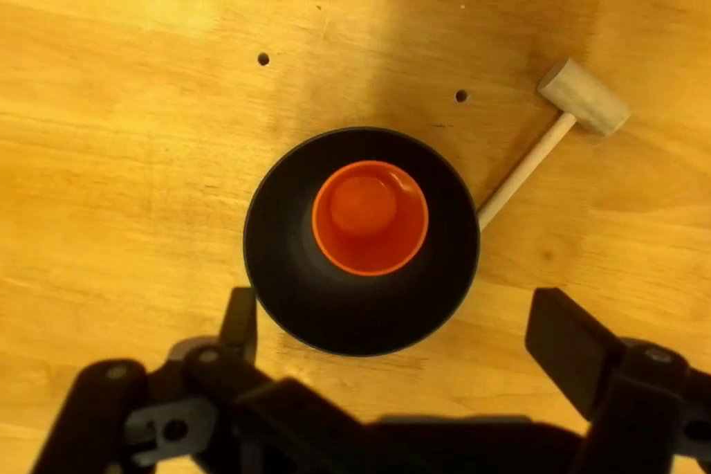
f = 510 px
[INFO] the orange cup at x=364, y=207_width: 3.6 inches.
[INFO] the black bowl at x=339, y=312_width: 6.8 inches.
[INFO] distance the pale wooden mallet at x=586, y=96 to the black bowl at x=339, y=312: 9.7 inches.
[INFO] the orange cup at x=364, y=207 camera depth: 16.8 inches.
